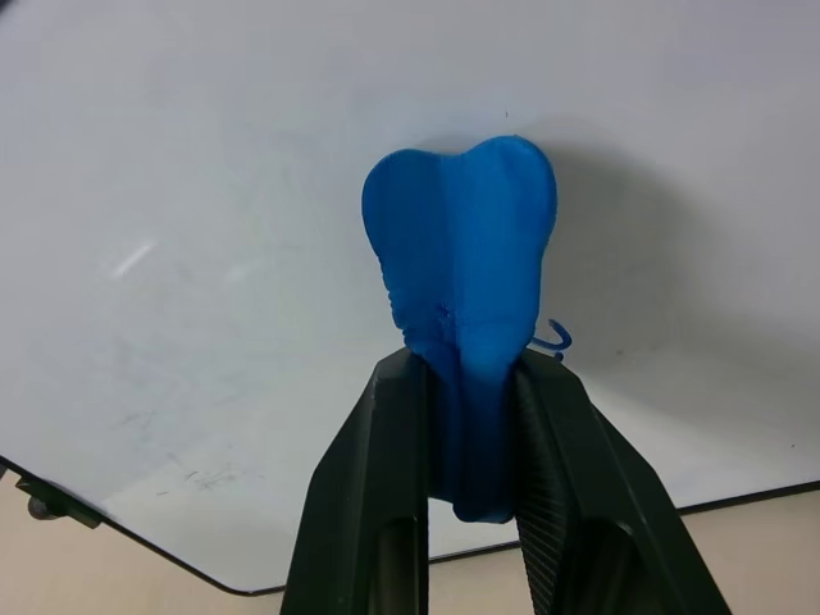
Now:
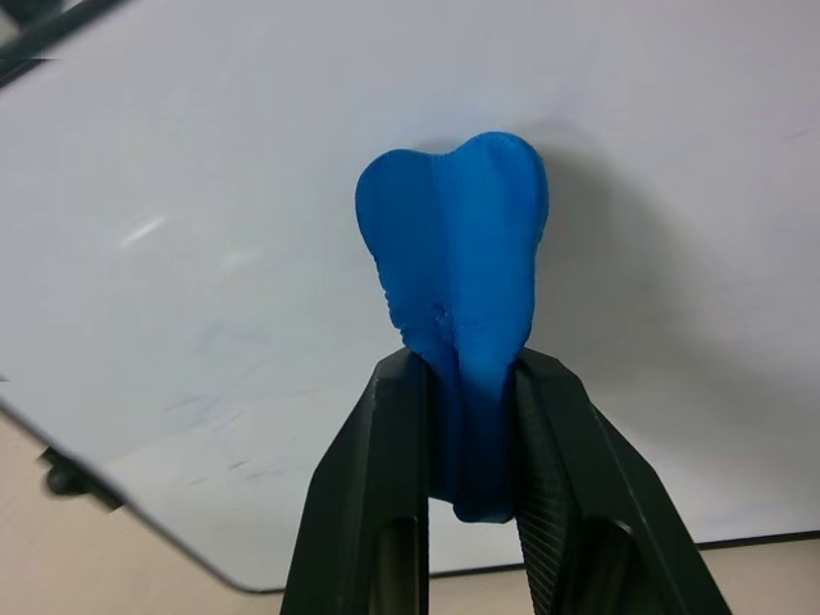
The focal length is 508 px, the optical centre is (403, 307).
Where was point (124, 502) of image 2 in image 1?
[104, 520]
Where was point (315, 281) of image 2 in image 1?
[195, 299]
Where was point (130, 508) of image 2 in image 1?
[110, 524]
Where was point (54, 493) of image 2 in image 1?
[36, 519]
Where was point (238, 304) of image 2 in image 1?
[137, 328]
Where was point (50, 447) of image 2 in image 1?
[23, 476]
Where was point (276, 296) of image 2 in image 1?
[166, 318]
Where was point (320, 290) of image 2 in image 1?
[203, 307]
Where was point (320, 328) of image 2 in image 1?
[216, 343]
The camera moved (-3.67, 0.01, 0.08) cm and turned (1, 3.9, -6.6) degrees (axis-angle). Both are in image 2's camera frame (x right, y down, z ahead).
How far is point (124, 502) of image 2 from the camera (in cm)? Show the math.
Match in image 1: (104, 520)
Lens distortion: small
With the camera's turn undone = (104, 520) rotated by (-1, -3.9, 6.6) degrees = (28, 501)
Parallax in x = 28 - 124 = -96 px
Pixels from centre = 28 - 403 = -375 px
Depth = (focal length × move right - pixels from centre × move ahead) / parallax = (508 × (-3.67) - (-375) × 0.08) / (-96) = (-1864.36 - (-30)) / (-96) = -1834.36 / (-96) = 19.1 cm
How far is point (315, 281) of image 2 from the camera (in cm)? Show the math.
Match in image 1: (195, 299)
Lens distortion: small
With the camera's turn undone = (195, 299) rotated by (-1, -3.9, 6.6) degrees = (155, 281)
Parallax in x = 155 - 315 = -160 px
Pixels from centre = 155 - 403 = -248 px
Depth = (focal length × move right - pixels from centre × move ahead) / parallax = (508 × (-3.67) - (-248) × 0.08) / (-160) = (-1864.36 - (-19.84)) / (-160) = -1844.52 / (-160) = 11.5 cm
